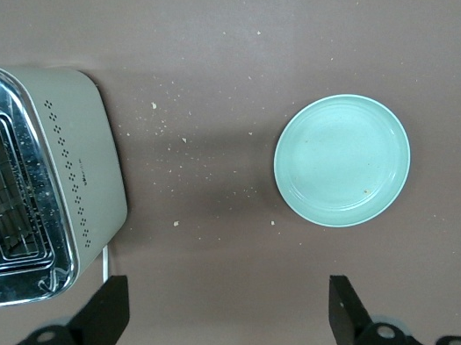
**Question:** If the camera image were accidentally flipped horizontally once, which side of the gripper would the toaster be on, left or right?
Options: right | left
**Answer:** right

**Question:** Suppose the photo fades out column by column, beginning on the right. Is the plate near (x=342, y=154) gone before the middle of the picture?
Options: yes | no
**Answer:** yes

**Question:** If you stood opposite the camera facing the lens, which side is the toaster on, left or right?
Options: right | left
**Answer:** right

